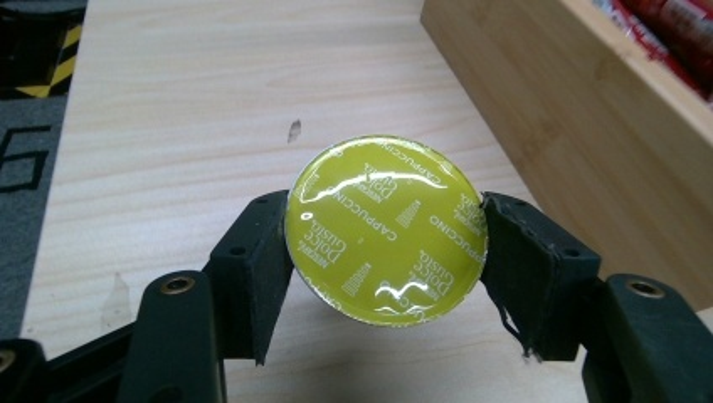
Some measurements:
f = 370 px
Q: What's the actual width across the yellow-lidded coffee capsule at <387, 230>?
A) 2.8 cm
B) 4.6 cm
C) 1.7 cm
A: B) 4.6 cm
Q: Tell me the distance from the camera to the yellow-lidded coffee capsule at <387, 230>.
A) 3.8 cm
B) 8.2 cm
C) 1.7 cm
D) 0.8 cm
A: B) 8.2 cm
